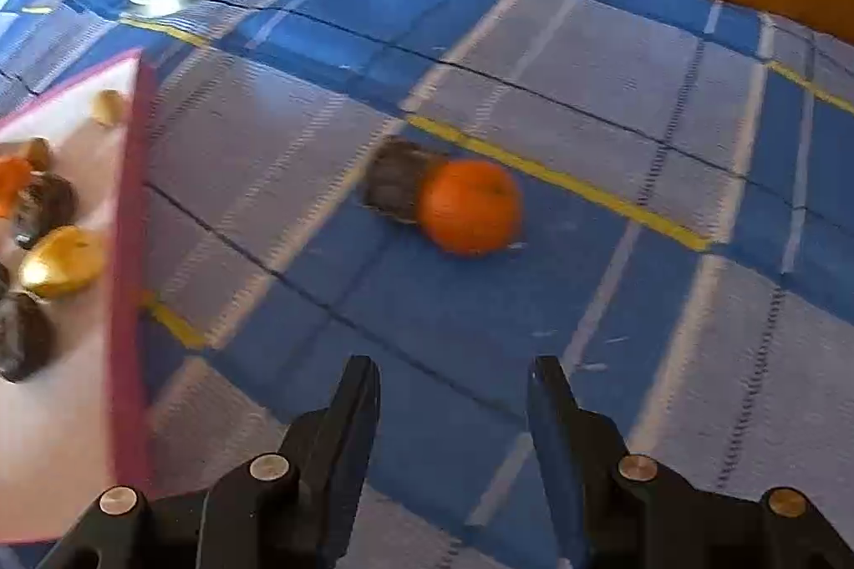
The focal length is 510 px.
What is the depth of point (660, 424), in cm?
17.4
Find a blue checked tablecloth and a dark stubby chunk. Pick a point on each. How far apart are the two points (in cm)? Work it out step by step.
Blue checked tablecloth: at (756, 235), depth ≈ 21.3 cm
Dark stubby chunk: at (399, 170), depth ≈ 21.0 cm
Gap across the image ≈ 16.8 cm
Depth gap = 21.3 - 21.0 = 0.3 cm
Total distance = sqrt(gap across the image^2 + depth gap^2) = sqrt(16.8^2 + 0.3^2) = 16.8 cm
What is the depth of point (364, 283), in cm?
21.7
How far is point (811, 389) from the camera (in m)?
0.17
